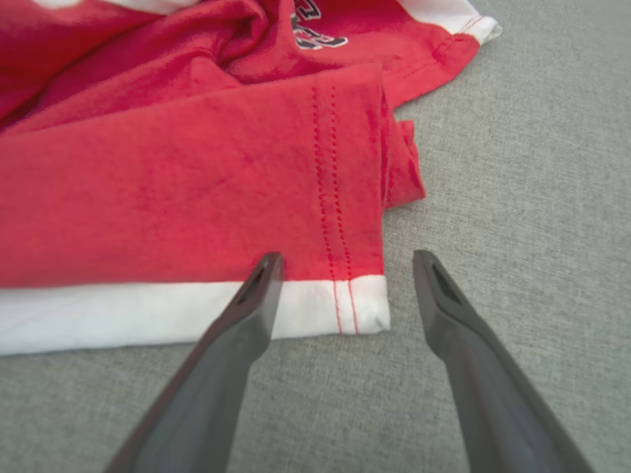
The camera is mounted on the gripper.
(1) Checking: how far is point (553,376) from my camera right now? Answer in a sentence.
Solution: The camera's distance to point (553,376) comes out to 10.1 cm.
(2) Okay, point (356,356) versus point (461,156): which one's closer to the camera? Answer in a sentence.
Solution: Of point (461,156) and point (356,356), the one nearer the lens is point (356,356).
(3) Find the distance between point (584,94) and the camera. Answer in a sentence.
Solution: In camera coordinates, point (584,94) has a depth of 15.9 cm.
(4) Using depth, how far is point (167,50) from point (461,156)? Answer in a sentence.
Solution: The 3D distance between point (167,50) and point (461,156) comes to 12.3 cm.
